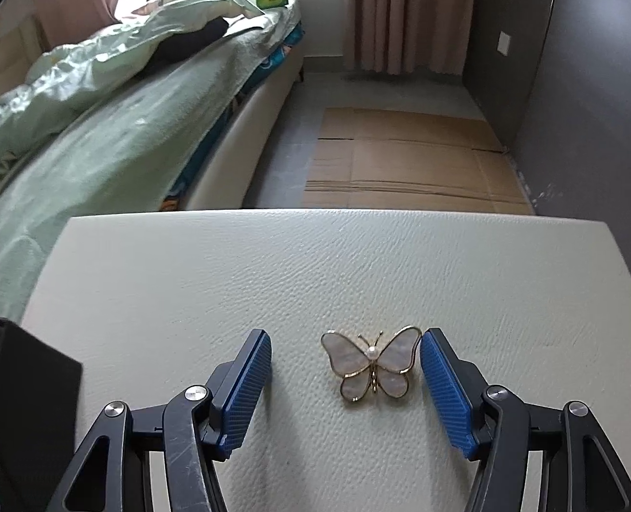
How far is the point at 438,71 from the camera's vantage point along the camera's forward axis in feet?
3.775

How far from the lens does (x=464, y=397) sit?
0.222ft

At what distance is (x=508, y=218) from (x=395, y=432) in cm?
13.3

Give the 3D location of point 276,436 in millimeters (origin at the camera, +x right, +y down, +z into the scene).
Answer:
(-17, 71, 101)

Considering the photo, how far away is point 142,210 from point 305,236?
26.2 centimetres

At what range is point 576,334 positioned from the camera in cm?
10.2

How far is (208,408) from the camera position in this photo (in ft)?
0.239

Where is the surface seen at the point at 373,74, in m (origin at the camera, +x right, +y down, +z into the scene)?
(0.277, -0.933, 1.294)

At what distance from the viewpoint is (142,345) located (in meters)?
0.128

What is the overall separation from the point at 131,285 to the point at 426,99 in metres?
1.323

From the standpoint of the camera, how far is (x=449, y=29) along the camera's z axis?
3.123ft

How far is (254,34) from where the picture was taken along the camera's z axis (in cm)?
59.7

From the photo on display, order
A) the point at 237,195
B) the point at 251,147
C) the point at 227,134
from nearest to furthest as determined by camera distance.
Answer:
the point at 227,134 → the point at 237,195 → the point at 251,147

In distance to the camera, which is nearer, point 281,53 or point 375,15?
point 281,53

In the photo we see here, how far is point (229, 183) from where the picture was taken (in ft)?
1.909

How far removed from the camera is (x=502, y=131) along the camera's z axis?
2.827ft

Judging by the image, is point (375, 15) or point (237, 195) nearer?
point (237, 195)

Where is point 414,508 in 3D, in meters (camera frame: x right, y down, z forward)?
(0.035, 0.095, 0.077)

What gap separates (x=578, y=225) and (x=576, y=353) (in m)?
0.092

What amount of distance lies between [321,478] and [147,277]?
13.6cm

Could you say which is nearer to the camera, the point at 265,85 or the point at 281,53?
the point at 265,85

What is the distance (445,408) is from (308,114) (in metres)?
1.166

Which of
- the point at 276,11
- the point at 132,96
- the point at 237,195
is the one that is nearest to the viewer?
the point at 132,96
